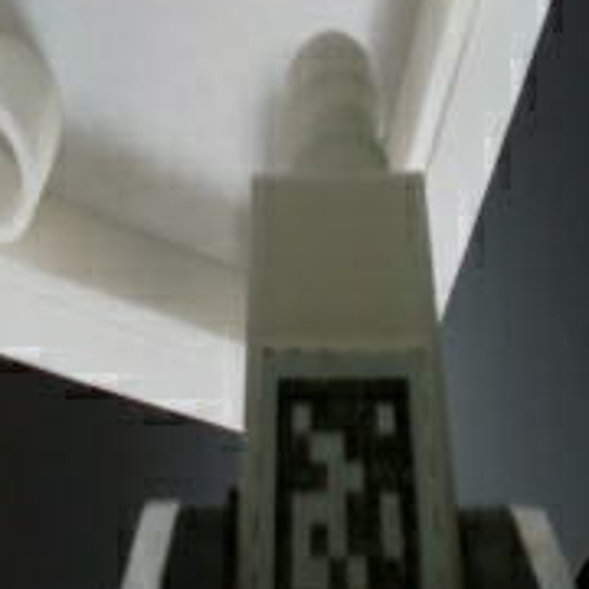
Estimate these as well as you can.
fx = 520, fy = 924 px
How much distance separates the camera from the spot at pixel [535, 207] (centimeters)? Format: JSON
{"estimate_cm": 20.9}
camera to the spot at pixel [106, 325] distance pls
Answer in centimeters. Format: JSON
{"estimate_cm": 19.1}
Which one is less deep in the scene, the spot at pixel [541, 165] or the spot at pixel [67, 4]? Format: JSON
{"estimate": "spot at pixel [67, 4]"}
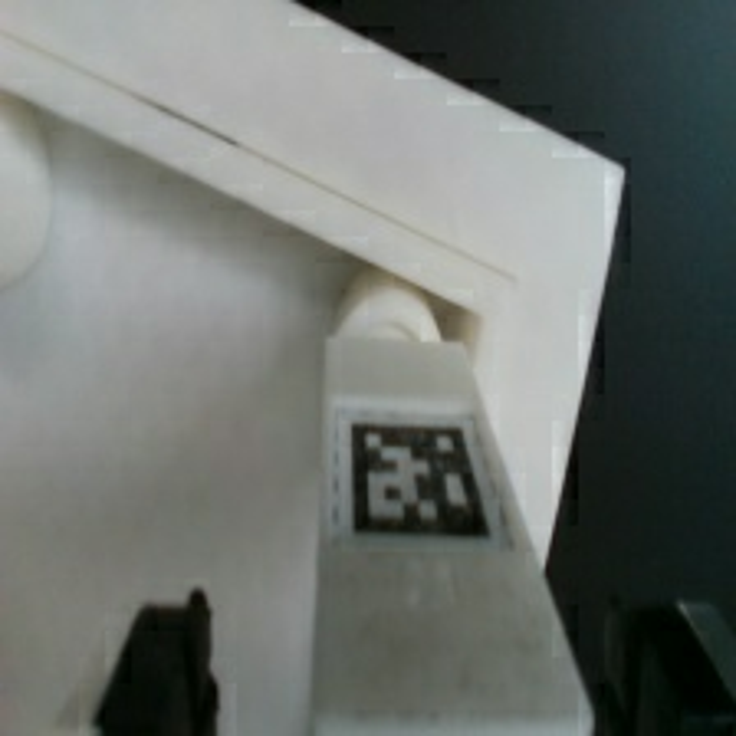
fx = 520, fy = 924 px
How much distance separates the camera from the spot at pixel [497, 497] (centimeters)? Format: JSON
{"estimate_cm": 7.8}
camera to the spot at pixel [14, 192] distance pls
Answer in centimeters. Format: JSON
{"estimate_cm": 12.8}
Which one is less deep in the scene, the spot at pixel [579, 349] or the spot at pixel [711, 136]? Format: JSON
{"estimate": "spot at pixel [579, 349]"}
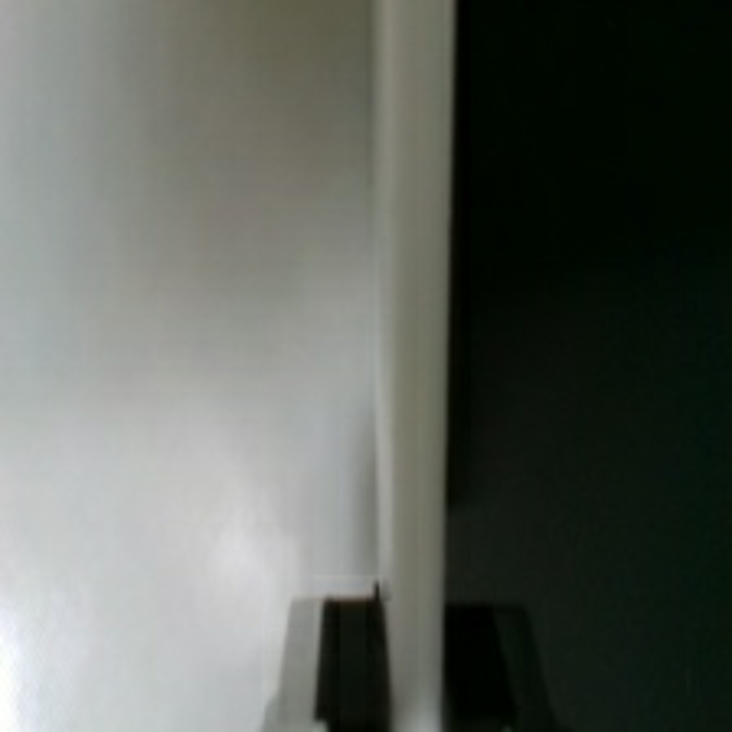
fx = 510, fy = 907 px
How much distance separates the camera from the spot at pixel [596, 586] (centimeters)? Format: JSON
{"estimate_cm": 12.0}
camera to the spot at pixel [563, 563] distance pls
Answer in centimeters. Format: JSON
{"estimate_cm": 11.8}
